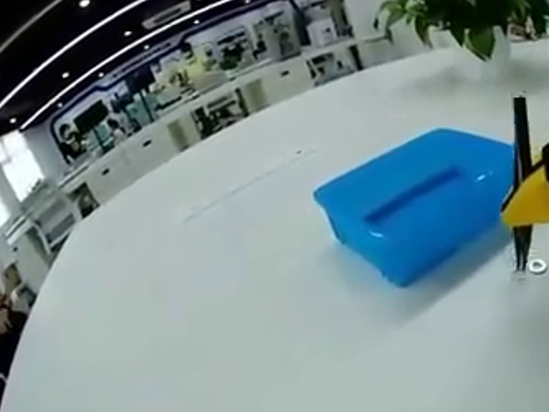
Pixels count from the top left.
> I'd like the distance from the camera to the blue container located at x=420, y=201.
0.333 metres
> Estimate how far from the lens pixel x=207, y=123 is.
4.656 metres
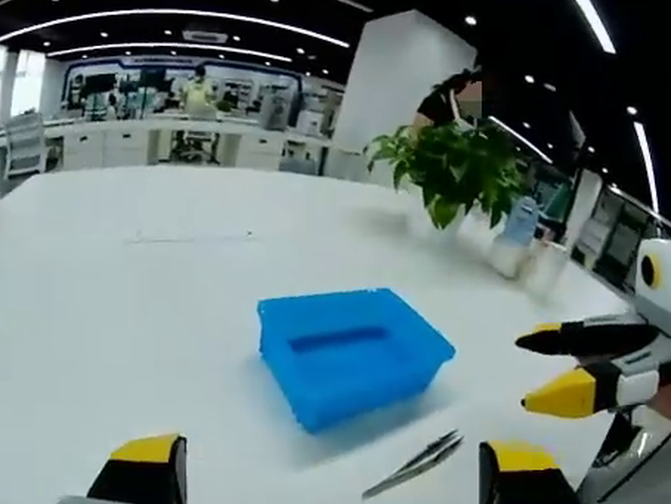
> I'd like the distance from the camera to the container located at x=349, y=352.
0.333 metres
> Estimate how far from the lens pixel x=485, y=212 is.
0.671 metres
